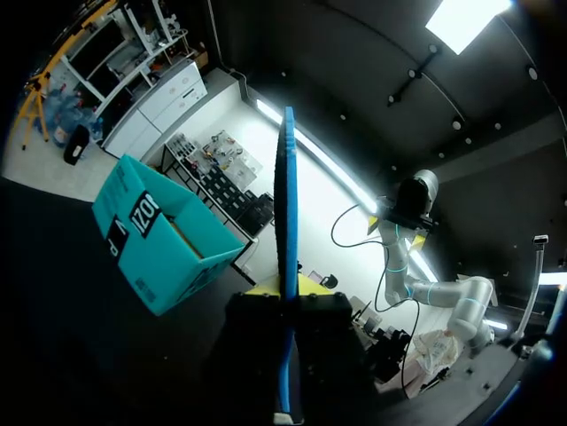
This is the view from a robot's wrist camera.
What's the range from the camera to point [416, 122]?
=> 1.94 metres
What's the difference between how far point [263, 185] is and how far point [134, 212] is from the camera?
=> 2.93 metres
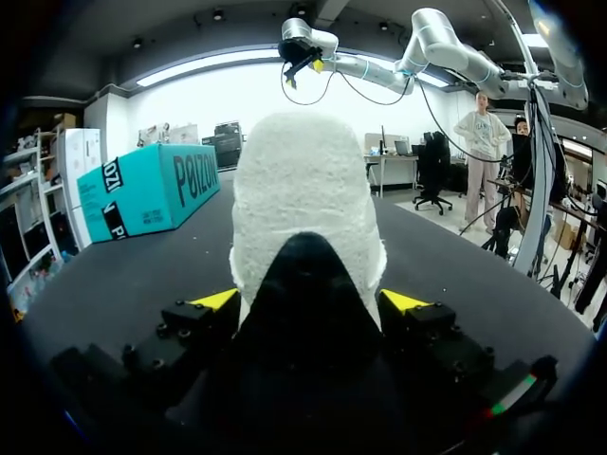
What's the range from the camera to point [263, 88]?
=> 2.53 metres
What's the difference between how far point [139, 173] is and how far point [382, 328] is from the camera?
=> 0.16 metres
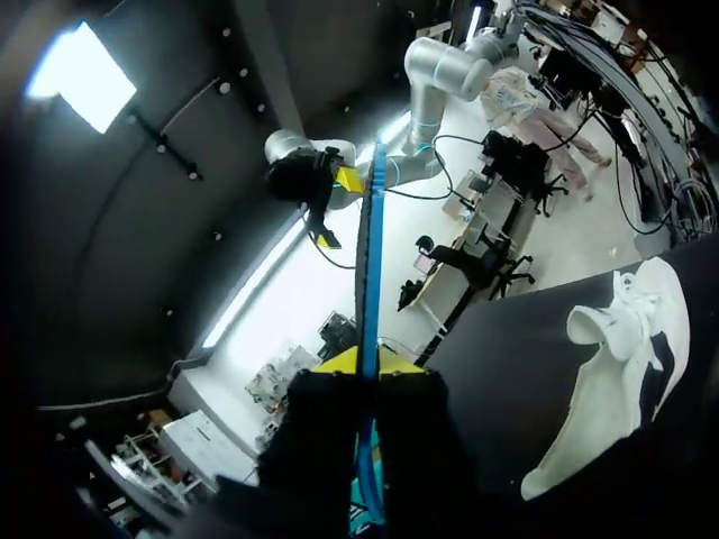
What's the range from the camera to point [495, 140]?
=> 1.91 metres
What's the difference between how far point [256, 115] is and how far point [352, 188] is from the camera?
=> 1.87 metres
